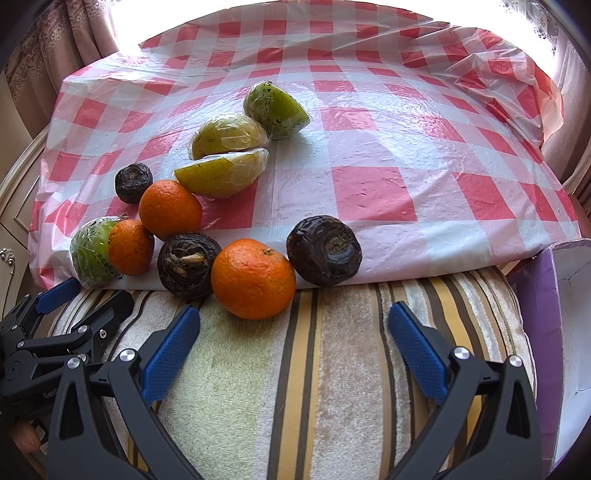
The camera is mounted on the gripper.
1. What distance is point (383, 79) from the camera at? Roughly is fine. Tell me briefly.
11 inches from the camera.
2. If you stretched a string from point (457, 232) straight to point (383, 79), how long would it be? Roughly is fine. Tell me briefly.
~12 inches
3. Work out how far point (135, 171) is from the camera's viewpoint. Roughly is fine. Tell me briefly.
About 7 inches.
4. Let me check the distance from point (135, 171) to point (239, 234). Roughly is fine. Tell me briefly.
The distance is about 5 inches.
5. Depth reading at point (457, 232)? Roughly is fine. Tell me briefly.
I'd estimate 5 inches.
